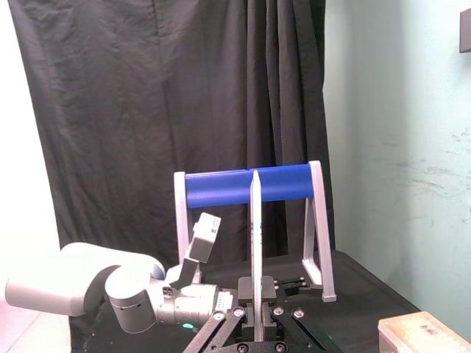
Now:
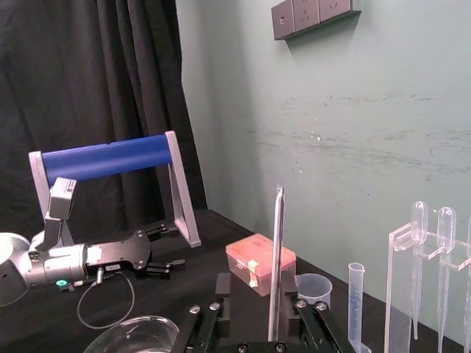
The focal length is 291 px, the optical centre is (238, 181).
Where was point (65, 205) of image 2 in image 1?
[207, 248]
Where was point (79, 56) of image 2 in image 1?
[224, 79]
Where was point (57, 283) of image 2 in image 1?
[184, 325]
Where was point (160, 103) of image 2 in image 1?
[299, 126]
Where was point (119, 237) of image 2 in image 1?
[241, 267]
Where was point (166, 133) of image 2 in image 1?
[310, 163]
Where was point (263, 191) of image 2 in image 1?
[409, 238]
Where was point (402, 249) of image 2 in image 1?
out of view
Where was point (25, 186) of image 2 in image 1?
[164, 195]
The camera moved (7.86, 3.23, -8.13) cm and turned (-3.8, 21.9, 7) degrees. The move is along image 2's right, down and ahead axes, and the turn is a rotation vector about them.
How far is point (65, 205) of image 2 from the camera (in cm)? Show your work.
In image 1: (207, 248)
Lens distortion: small
With the camera's turn undone = (207, 248) rotated by (3.8, -21.9, -7) degrees = (94, 245)
Disparity in y = 245 − 205 = 40 px
Pixels from centre = 245 − 181 = 64 px
Depth = (focal length × move down − pixels from centre × move ahead) ÷ disparity = (291 × 3.23 − 64 × (-8.13)) ÷ 40 = (939.93 − (-520.32)) ÷ 40 = 1460.25 ÷ 40 = 36.5 cm
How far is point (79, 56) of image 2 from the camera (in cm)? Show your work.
In image 1: (224, 79)
Lens distortion: small
With the camera's turn undone = (224, 79) rotated by (3.8, -21.9, -7) degrees = (86, 54)
Disparity in x = 86 − 79 = 7 px, too small to triangulate
Estimated depth ≈ 112.3 cm
